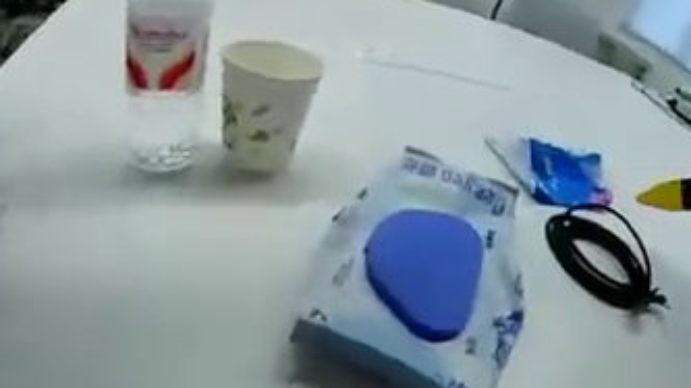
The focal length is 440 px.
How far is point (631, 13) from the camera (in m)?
2.286
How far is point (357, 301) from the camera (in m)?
0.225
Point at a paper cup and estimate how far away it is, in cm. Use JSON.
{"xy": [270, 77], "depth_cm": 23.8}
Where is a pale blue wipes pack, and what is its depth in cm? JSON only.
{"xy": [413, 291], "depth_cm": 24.1}
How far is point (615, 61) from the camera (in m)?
2.177
